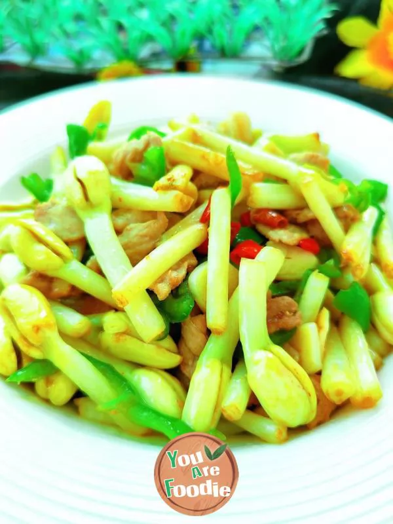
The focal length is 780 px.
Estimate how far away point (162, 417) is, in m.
0.241
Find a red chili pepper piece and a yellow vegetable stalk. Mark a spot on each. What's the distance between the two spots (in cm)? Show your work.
Red chili pepper piece: at (269, 218), depth ≈ 27.7 cm
Yellow vegetable stalk: at (107, 240), depth ≈ 26.4 cm
Offset across the image ≈ 5.7 cm
Depth offset = 27.7 - 26.4 = 1.3 cm
Straight-line distance = sqrt(offset across the image^2 + depth offset^2) = sqrt(5.7^2 + 1.3^2) = 5.8 cm
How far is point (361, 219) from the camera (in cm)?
29.1
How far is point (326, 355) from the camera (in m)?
0.259
